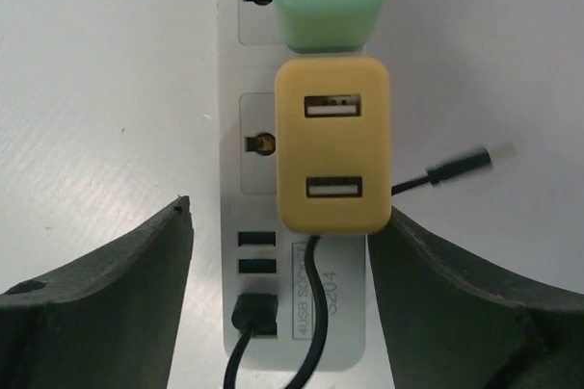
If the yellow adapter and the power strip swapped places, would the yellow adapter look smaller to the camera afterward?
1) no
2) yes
2) yes

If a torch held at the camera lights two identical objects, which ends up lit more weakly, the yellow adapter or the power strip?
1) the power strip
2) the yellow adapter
1) the power strip

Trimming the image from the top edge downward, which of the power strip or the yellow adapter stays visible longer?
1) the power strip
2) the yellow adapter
2) the yellow adapter

